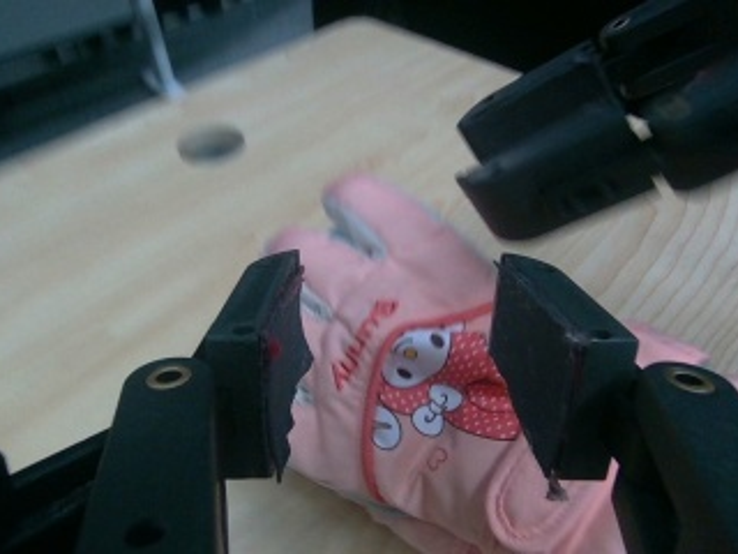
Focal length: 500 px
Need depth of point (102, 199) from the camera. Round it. About 13 inches
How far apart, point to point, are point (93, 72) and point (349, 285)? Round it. About 75 inches
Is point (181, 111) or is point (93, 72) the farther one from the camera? Point (93, 72)
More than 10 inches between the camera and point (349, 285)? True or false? False
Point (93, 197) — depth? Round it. About 13 inches
